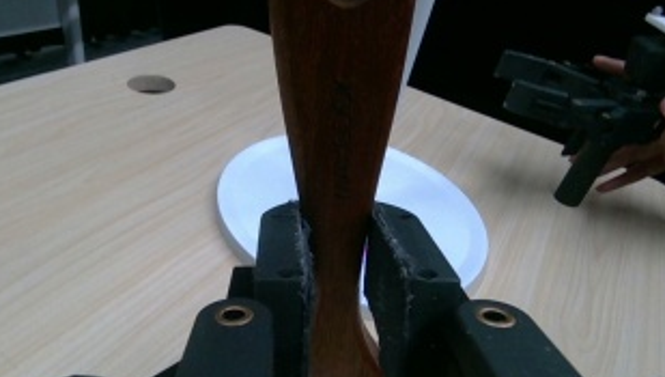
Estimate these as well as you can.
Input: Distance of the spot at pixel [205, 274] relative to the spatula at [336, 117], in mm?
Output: 227 millimeters
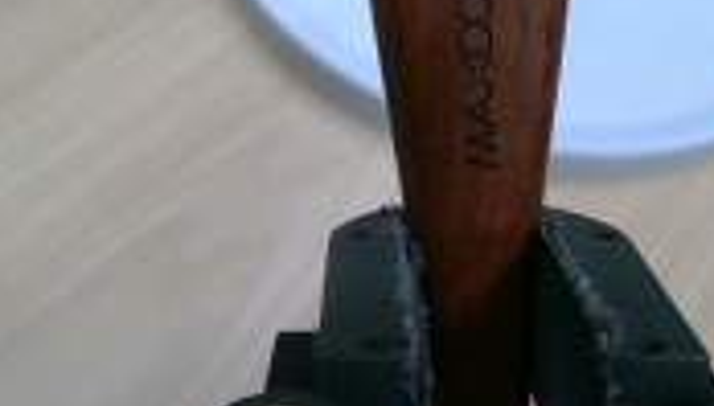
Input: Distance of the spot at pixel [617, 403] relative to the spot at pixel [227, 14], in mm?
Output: 225 millimeters
